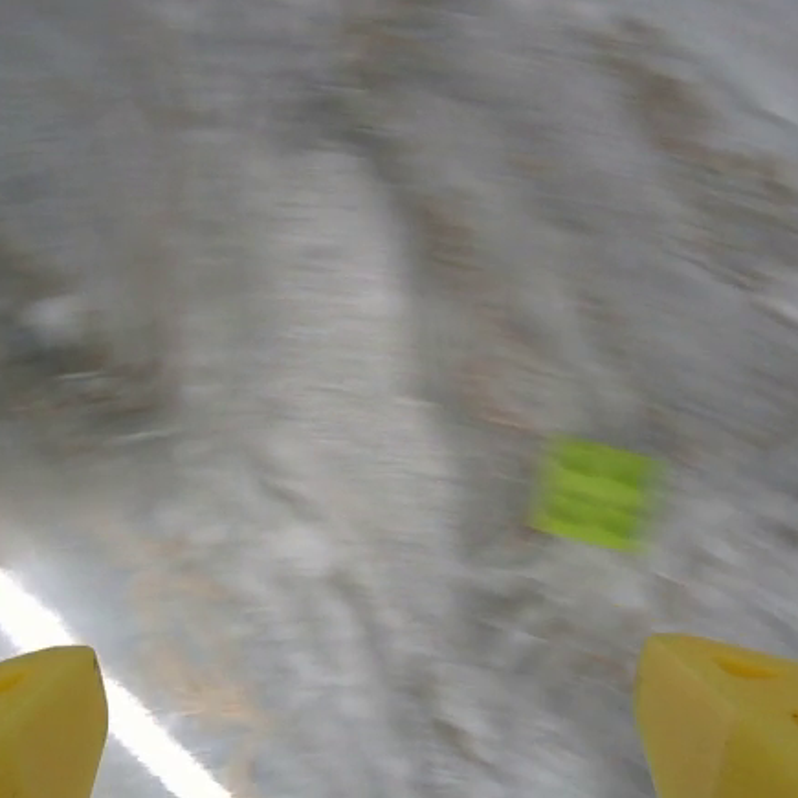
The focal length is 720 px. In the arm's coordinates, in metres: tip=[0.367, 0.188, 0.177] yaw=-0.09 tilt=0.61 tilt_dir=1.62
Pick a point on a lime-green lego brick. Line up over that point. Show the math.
Lime-green lego brick: at (591, 498)
Spot straight below the gripper: (411, 575)
Offset right in the image ≈ 0.059 m
Offset up in the image ≈ 0.024 m
Image right, in the arm's axes = (cos(yaw), sin(yaw)) = (cos(-0.09), sin(-0.09)) = (0.996, -0.090)
Image up, in the arm's axes = (-sin(yaw), cos(yaw)) = (0.090, 0.996)
Move = offset right × image right + offset up × image up = 0.059 × (0.996, -0.090) + 0.024 × (0.090, 0.996) = (0.061, 0.019) m
New position = tip + move = (0.367, 0.188) + (0.061, 0.019) = (0.428, 0.207) m
Length of the move = √(0.061² + 0.019²) = 0.064 m
Already lined up (within 0.02 m)? 0.064 ≥ 0.02, so no
